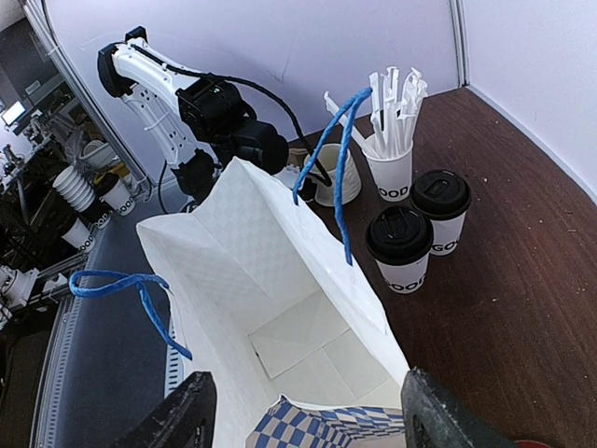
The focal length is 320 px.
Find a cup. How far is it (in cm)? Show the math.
Location: (401, 233)
Endpoints: (367, 243), (428, 256)
Apparent size = sqrt((428 - 367)**2 + (256 - 243)**2) = 62 px
Physical size ~ 7.9 cm
Depth = focal length * physical size / apparent size = 320 * 7.9 / 62 = 40.8 cm
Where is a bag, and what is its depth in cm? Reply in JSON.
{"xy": [272, 312], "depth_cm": 47.3}
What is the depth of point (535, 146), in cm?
54.6
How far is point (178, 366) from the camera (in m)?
0.477
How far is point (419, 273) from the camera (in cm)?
40.4
